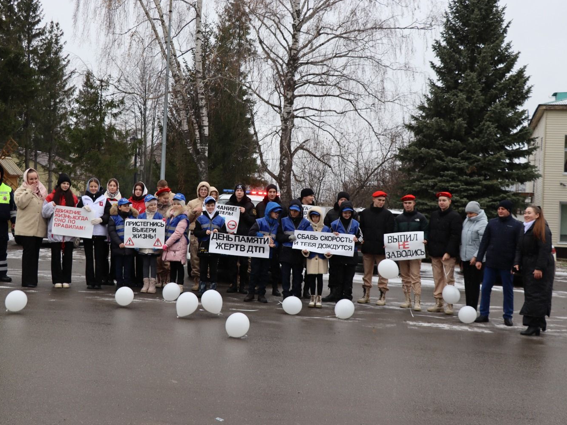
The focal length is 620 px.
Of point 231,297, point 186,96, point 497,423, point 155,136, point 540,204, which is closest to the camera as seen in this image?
point 497,423

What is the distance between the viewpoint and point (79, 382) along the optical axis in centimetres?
576

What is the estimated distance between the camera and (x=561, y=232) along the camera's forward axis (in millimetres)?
38374

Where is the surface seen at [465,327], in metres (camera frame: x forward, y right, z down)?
(10.10, 2.93, 1.85)

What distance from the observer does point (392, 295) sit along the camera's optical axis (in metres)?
14.0

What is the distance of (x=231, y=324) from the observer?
26.1 feet

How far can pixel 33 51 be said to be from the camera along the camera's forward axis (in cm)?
4825

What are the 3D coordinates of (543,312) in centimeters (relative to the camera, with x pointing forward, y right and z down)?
(956, 395, 153)

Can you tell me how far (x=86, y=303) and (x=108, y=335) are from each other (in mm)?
2591

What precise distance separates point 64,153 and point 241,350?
32.0 meters

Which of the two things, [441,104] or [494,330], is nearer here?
[494,330]

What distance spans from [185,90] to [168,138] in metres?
14.5

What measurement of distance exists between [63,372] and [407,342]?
181 inches

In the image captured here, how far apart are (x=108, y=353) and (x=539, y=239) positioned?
6627 millimetres

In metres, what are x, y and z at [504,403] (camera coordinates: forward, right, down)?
(5.90, 2.08, 1.80)

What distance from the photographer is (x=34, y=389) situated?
5.50m

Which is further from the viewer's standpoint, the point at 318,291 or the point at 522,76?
the point at 522,76

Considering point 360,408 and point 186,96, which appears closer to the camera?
point 360,408

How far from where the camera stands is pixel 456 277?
19309 millimetres

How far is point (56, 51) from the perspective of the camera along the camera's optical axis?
52.4 m

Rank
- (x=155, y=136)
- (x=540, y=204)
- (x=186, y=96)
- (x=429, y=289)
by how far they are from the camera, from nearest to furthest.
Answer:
(x=429, y=289) → (x=186, y=96) → (x=540, y=204) → (x=155, y=136)

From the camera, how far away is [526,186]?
48848 mm

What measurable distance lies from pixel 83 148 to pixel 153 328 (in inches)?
1056
